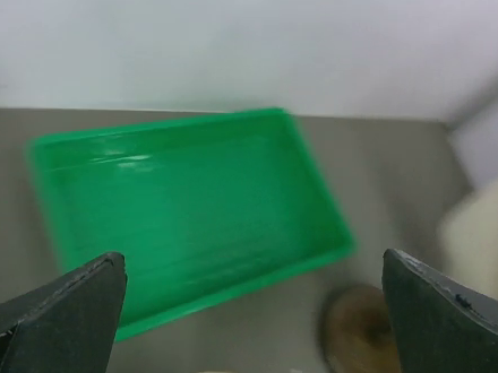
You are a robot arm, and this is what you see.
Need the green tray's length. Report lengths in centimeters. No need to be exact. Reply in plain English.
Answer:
About 36 centimetres.
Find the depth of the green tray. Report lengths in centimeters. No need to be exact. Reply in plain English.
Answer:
Estimated at 62 centimetres.
